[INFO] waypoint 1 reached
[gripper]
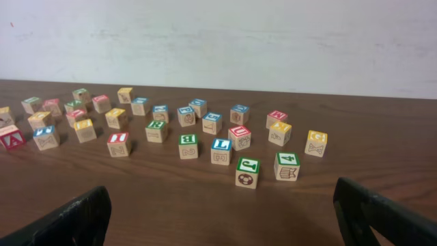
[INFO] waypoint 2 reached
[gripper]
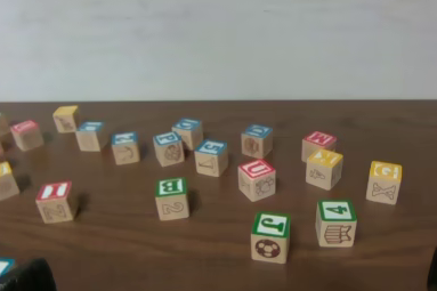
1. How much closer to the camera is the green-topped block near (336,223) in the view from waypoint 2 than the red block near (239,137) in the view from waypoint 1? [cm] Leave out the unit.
6.3
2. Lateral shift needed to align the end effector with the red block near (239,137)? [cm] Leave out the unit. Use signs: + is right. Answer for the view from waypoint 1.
+3.9
